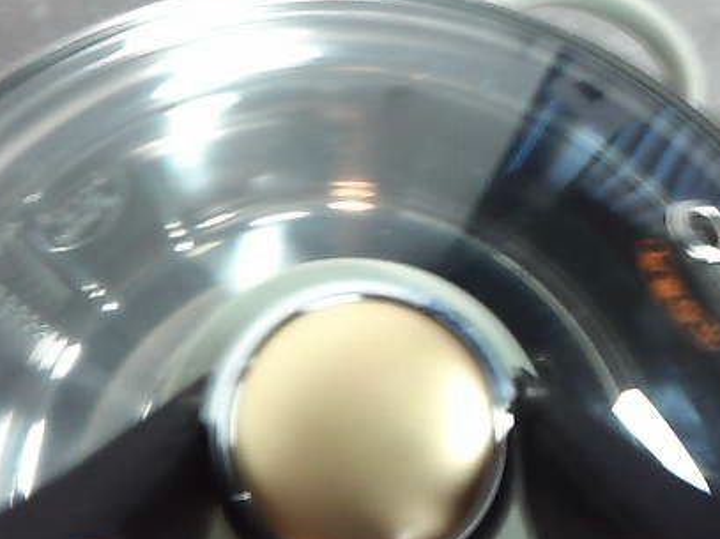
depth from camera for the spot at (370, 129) 8.9 in
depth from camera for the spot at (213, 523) 4.7 in
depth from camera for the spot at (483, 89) 8.6 in
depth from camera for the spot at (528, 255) 9.3 in
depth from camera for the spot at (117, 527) 3.6 in
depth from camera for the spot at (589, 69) 8.4 in
